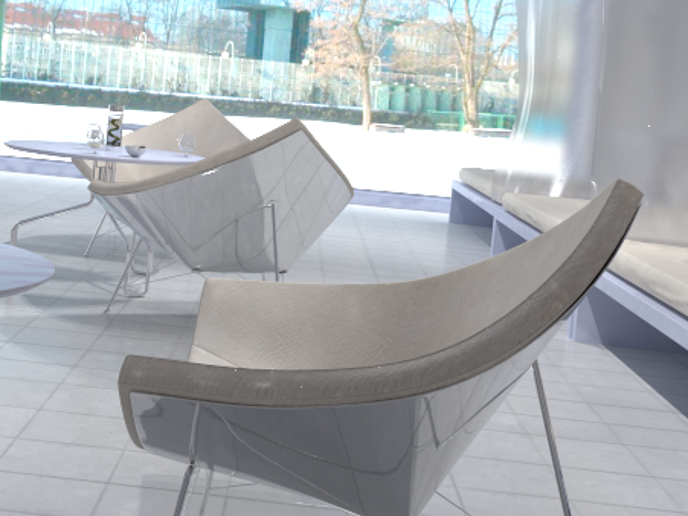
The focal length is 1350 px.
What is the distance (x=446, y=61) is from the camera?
11.9 m

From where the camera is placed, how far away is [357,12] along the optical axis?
38.8 feet

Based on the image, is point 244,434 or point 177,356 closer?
point 244,434

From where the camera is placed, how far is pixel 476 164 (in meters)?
12.0

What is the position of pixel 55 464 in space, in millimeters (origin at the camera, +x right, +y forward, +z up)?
(-624, 2930, -448)

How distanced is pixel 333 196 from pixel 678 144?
142 cm

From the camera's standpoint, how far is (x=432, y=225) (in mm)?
9337

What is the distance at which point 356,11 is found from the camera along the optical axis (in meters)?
11.8

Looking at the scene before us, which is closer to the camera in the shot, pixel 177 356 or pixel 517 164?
pixel 177 356

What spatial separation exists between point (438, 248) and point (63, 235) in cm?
229

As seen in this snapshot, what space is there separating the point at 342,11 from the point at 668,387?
25.4ft

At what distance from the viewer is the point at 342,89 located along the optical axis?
1191 cm

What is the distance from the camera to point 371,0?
11.8m

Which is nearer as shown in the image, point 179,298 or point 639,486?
point 639,486

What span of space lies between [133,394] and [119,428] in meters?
1.46

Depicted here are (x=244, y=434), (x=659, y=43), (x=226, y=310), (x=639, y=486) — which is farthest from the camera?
(x=659, y=43)

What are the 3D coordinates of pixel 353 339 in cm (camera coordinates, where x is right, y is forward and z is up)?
(1, 260, -15)

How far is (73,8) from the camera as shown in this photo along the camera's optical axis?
38.5 ft

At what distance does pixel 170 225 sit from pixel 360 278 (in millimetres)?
2007

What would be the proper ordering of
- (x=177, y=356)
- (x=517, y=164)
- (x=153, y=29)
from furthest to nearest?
(x=153, y=29) → (x=517, y=164) → (x=177, y=356)

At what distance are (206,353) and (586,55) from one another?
5.22 metres

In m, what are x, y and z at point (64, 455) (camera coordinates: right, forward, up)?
(-0.62, 3.01, -0.44)

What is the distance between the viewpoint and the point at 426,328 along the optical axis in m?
2.55
